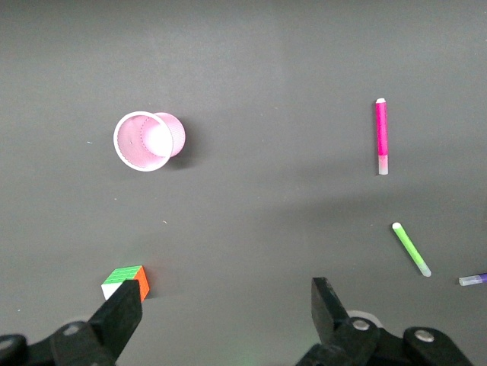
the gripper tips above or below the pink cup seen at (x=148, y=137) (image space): Below.
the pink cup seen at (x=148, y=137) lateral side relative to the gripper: Left.
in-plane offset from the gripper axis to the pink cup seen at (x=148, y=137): Left: 160 mm, up: 116 mm.
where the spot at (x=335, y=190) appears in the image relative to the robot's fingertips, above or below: Above.
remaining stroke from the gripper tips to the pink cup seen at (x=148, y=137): 357 mm.
